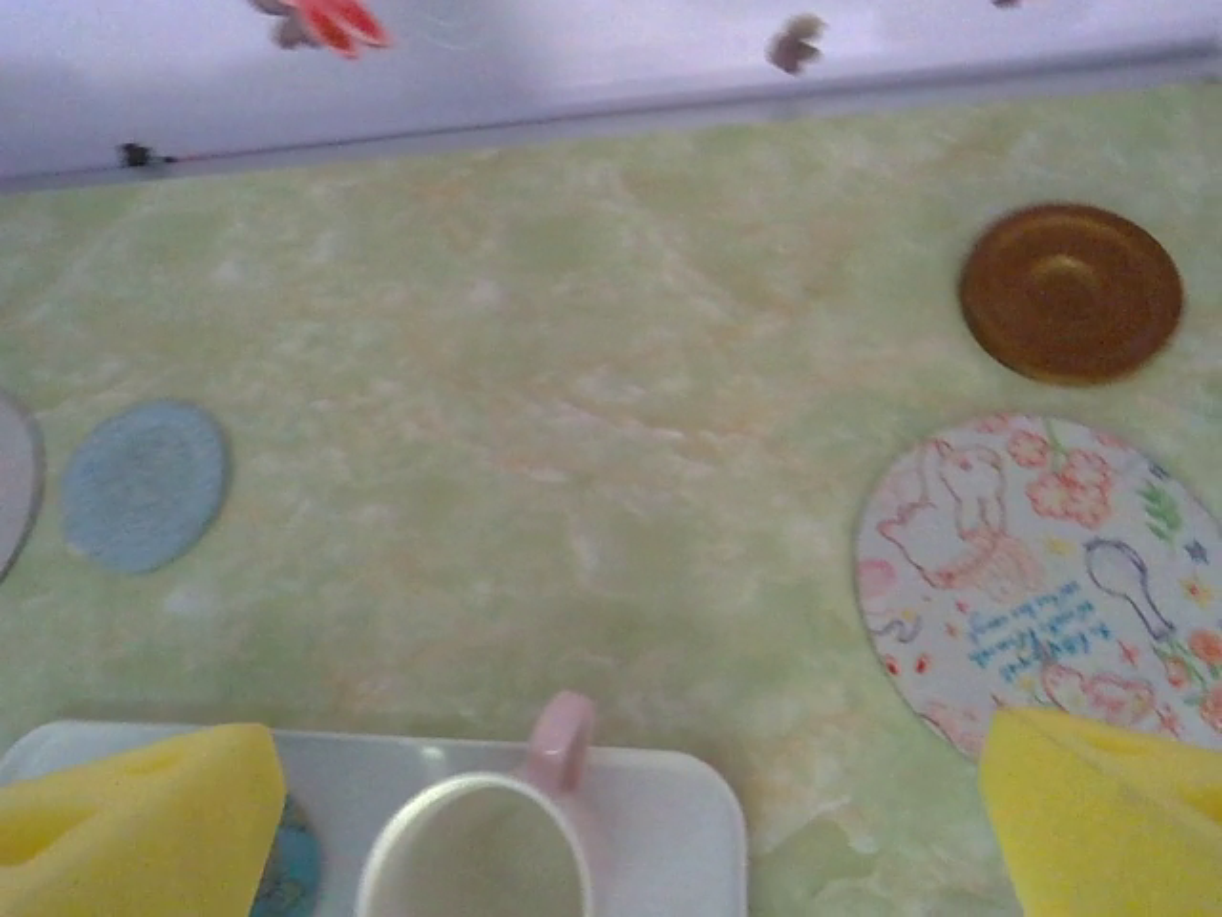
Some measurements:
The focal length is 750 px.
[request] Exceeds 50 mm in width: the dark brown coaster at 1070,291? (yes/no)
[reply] yes
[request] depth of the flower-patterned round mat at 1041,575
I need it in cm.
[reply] About 35.5 cm from the camera.
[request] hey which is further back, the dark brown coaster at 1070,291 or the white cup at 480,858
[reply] The dark brown coaster, by depth.
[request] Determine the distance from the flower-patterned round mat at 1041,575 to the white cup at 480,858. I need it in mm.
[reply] They're about 288 mm apart.
